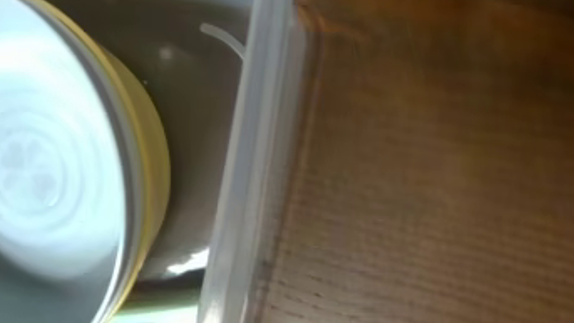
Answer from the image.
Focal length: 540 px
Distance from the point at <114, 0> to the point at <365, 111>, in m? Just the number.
0.099
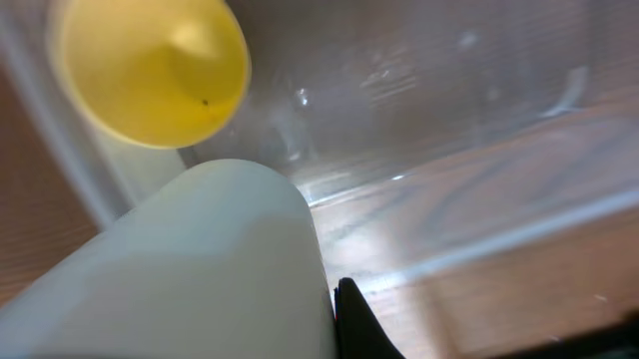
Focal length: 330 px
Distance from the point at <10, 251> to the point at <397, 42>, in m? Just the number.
0.318
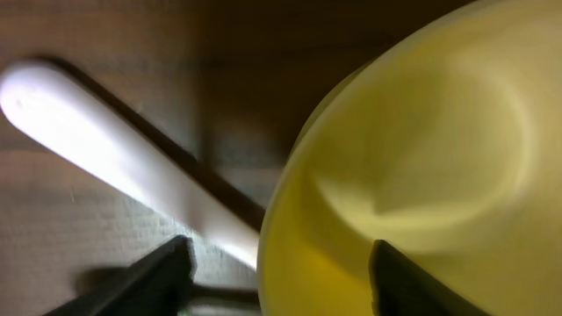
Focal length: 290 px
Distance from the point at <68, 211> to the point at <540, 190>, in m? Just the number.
0.176
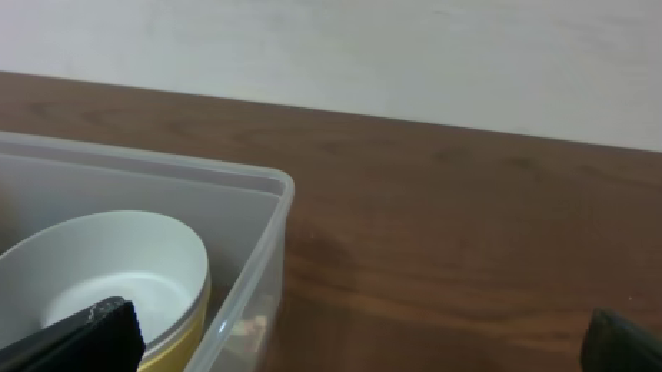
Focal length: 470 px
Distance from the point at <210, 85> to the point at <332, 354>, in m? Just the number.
0.449
